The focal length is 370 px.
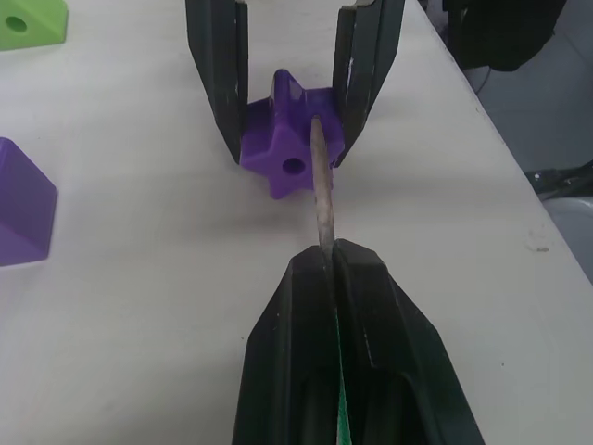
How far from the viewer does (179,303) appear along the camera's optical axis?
114 mm

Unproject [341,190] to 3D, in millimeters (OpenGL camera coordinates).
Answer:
(17, 11, -136)

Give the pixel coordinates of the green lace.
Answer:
(340, 419)

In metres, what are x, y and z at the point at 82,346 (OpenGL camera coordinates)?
(-0.064, -0.037, -0.108)

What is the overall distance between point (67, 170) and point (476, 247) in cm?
15.5

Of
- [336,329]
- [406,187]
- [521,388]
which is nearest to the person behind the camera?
[336,329]

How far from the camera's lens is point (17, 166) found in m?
0.109

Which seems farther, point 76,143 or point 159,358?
point 76,143

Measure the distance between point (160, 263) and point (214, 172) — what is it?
4.0 cm

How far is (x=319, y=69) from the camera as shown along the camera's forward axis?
0.171m

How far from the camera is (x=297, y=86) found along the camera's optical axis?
0.390 ft

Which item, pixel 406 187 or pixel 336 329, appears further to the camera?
pixel 406 187

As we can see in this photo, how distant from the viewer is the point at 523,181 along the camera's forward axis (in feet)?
0.459

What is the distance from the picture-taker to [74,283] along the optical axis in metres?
0.118

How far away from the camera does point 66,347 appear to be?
4.24 inches

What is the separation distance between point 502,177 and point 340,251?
9.1 cm

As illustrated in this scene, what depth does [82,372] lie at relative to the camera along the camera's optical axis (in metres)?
0.104
